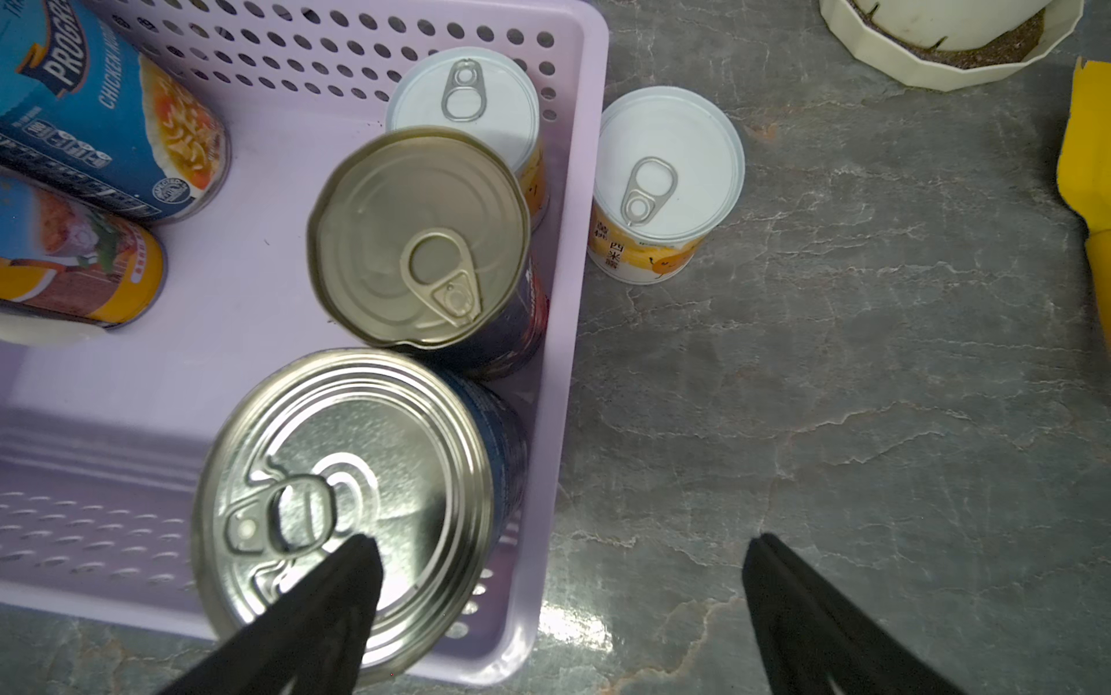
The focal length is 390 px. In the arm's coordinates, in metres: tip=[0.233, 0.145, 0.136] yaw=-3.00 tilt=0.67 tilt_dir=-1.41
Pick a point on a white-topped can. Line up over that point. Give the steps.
White-topped can: pixel (669, 177)
Where the gripper would land: (560, 521)
Offset right in the image: about 0.051 m
Offset up in the image: about 0.139 m
Image right, in the arm's axes = (cos(yaw), sin(yaw)) = (cos(-3.00), sin(-3.00)) = (-0.990, -0.141)
Image up, in the arm's axes = (-sin(yaw), cos(yaw)) = (0.141, -0.990)
Move = offset right * image right + offset up * image up = 0.051 * (-0.990, -0.141) + 0.139 * (0.141, -0.990) = (-0.031, -0.145) m
Goal = tip + move = (0.233, 0.145) + (-0.031, -0.145) = (0.202, 0.000) m
Length of the move = sqrt((-0.031)^2 + (-0.145)^2) = 0.148 m
Lined up before moving (within 0.02 m)? 0.148 >= 0.02, so no
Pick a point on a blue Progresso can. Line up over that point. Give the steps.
Blue Progresso can: pixel (422, 271)
Where the gripper would land: (560, 521)
Offset right in the image: about -0.046 m
Offset up in the image: about 0.077 m
Image right, in the arm's axes = (cos(yaw), sin(yaw)) = (cos(-3.00), sin(-3.00)) = (-0.990, -0.141)
Image up, in the arm's axes = (-sin(yaw), cos(yaw)) = (0.141, -0.990)
Move = offset right * image right + offset up * image up = -0.046 * (-0.990, -0.141) + 0.077 * (0.141, -0.990) = (0.056, -0.070) m
Goal = tip + move = (0.233, 0.145) + (0.056, -0.070) = (0.289, 0.075) m
Length of the move = sqrt(0.056^2 + (-0.070)^2) = 0.090 m
Lined up before moving (within 0.02 m)? 0.090 >= 0.02, so no
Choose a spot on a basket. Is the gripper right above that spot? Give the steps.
Basket: pixel (117, 406)
Where the gripper would land: (560, 521)
Offset right in the image: about -0.260 m
Offset up in the image: about 0.039 m
Image right, in the arm's axes = (cos(yaw), sin(yaw)) = (cos(-3.00), sin(-3.00)) = (-0.990, -0.141)
Image up, in the arm's axes = (-sin(yaw), cos(yaw)) = (0.141, -0.990)
Move = offset right * image right + offset up * image up = -0.260 * (-0.990, -0.141) + 0.039 * (0.141, -0.990) = (0.263, -0.002) m
Goal = tip + move = (0.233, 0.145) + (0.263, -0.002) = (0.496, 0.143) m
Length of the move = sqrt(0.263^2 + (-0.002)^2) = 0.263 m
Lined up (within 0.02 m)? 0.263 >= 0.02, so no
